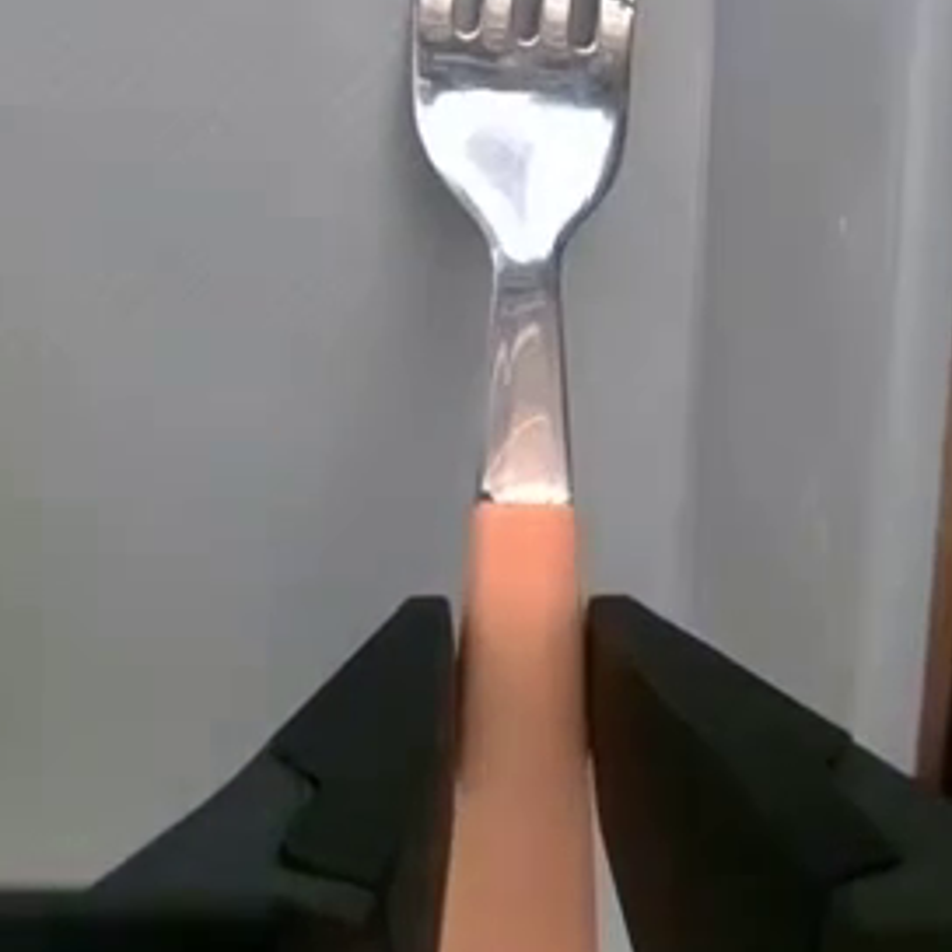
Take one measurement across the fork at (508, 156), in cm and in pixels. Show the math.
Actual size ≈ 1.9 cm
Edges: (425, 148), (612, 168)
Apparent size = √((612 − 425)² + (168 − 148)²) = 188 px
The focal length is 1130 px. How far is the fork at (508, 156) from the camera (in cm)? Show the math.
Distance from the camera = focal length × actual size / apparent size = 1130 × 1.9 / 188 = 11.4 cm
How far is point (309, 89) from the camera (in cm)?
12.1
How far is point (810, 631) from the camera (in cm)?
13.5
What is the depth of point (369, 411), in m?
0.127
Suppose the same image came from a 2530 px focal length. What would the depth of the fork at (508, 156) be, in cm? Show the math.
Distance from the camera = focal length × actual size / apparent size = 2530 × 1.9 / 188 = 25.6 cm
